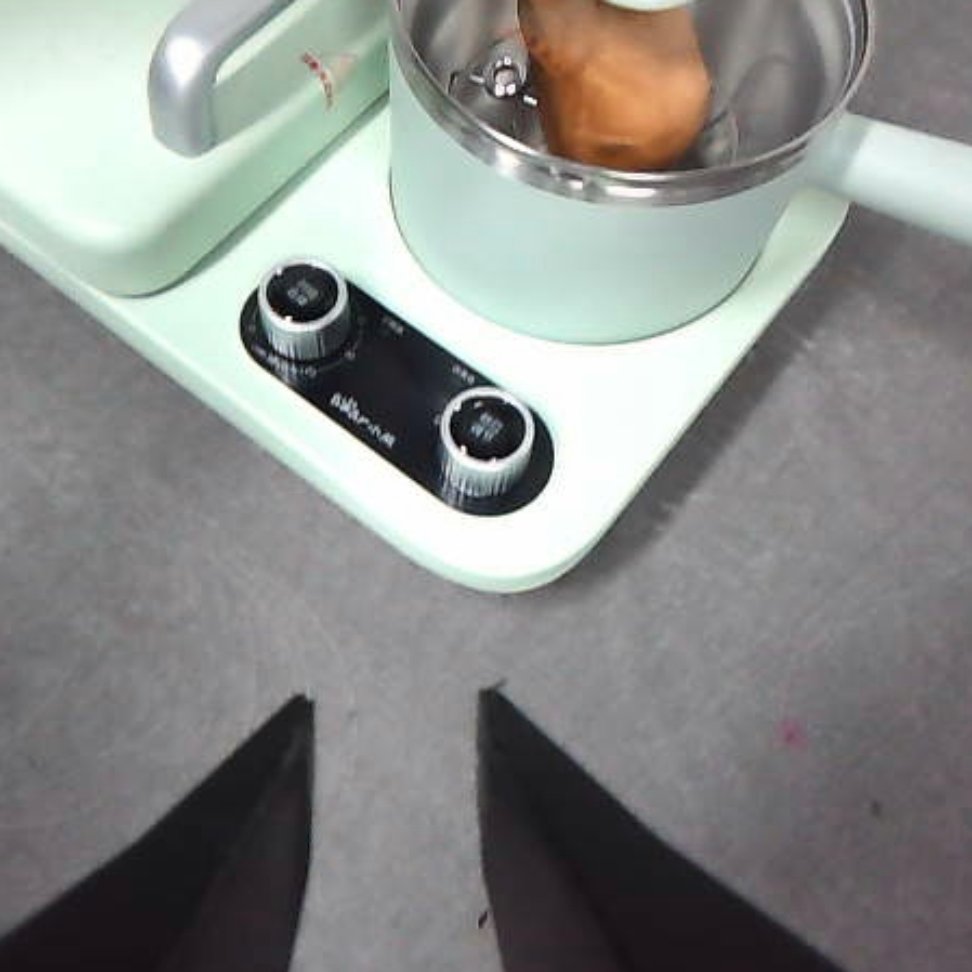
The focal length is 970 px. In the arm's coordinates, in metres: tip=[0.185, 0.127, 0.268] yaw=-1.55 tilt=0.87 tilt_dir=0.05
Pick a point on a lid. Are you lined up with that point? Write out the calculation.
Lid: at (7, 83)
Spot straight below the gripper: (412, 921)
Offset right in the image ≈ -0.154 m
Offset up in the image ≈ 0.285 m
Image right, in the arm's axes = (cos(yaw), sin(yaw)) = (cos(-1.55), sin(-1.55)) = (0.021, -1.000)
Image up, in the arm's axes = (-sin(yaw), cos(yaw)) = (1.000, 0.021)
Move = offset right * image right + offset up * image up = -0.154 * (0.021, -1.000) + 0.285 * (1.000, 0.021) = (0.282, 0.160) m
New position = tip + move = (0.185, 0.127) + (0.282, 0.160) = (0.467, 0.287) m
Distance to move = sqrt(0.282^2 + 0.160^2) = 0.324 m
Lined up (within 0.02 m)? 0.324 >= 0.02, so no
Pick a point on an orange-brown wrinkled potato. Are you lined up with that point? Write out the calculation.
Orange-brown wrinkled potato: at (622, 83)
Spot straight below the gripper: (412, 921)
Offset right in the image ≈ 0.070 m
Offset up in the image ≈ 0.241 m
Image right, in the arm's axes = (cos(yaw), sin(yaw)) = (cos(-1.55), sin(-1.55)) = (0.021, -1.000)
Image up, in the arm's axes = (-sin(yaw), cos(yaw)) = (1.000, 0.021)
Move = offset right * image right + offset up * image up = 0.070 * (0.021, -1.000) + 0.241 * (1.000, 0.021) = (0.242, -0.065) m
New position = tip + move = (0.185, 0.127) + (0.242, -0.065) = (0.427, 0.062) m
Distance to move = sqrt(0.242^2 + (-0.065)^2) = 0.251 m
Lined up (within 0.02 m)? 0.251 >= 0.02, so no
